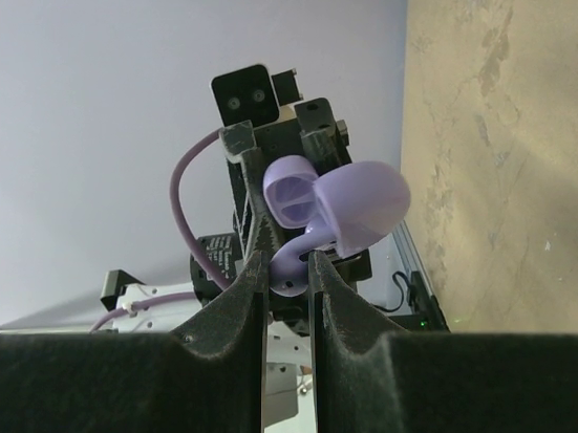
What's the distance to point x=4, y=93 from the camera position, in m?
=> 0.669 meters
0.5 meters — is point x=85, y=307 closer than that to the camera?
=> Nope
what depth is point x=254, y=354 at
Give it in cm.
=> 7.5 centimeters
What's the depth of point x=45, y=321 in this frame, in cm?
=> 96.2 centimeters
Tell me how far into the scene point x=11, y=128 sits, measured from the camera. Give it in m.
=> 0.701 meters
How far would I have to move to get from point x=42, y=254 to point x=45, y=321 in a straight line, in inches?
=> 8.3 inches
